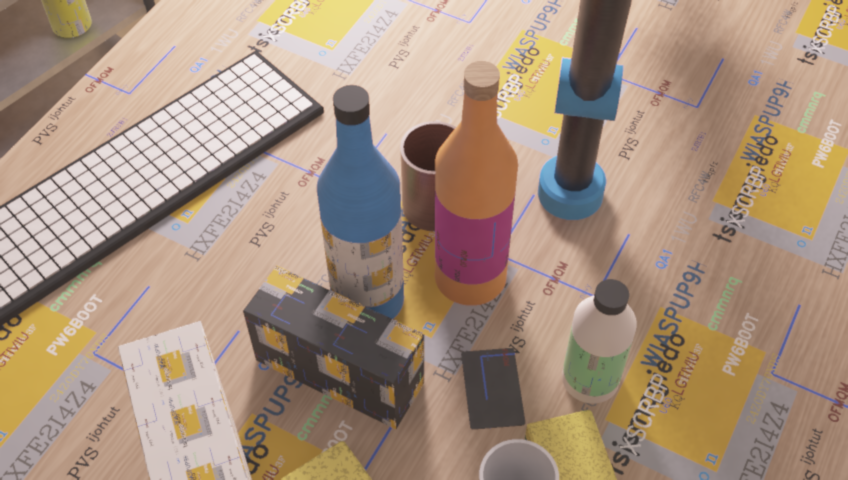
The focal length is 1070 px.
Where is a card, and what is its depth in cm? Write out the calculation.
Pixel: (492, 388)
Endpoints: (466, 391), (519, 385)
Apparent size = sqrt((519 - 466)^2 + (391 - 385)^2) = 53 px
Real size ≈ 5.2 cm
Distance from the camera = focal length * real size / apparent size = 1070 * 5.2 / 53 = 105.0 cm
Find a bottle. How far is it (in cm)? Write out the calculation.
Pixel: (361, 211)
Endpoints: (318, 203), (400, 200)
Apparent size = sqrt((400 - 318)^2 + (203 - 200)^2) = 82 px
Real size ≈ 7.4 cm
Distance from the camera = focal length * real size / apparent size = 1070 * 7.4 / 82 = 96.6 cm
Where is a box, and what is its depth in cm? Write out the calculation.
Pixel: (336, 346)
Endpoints: (249, 302), (421, 387)
Apparent size = sqrt((421 - 249)^2 + (387 - 302)^2) = 192 px
Real size ≈ 18.5 cm
Distance from the camera = focal length * real size / apparent size = 1070 * 18.5 / 192 = 103.1 cm
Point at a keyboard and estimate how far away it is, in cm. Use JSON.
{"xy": [143, 177], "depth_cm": 119.6}
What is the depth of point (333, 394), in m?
1.04
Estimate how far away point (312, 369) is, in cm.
102.1
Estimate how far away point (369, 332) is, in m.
0.98
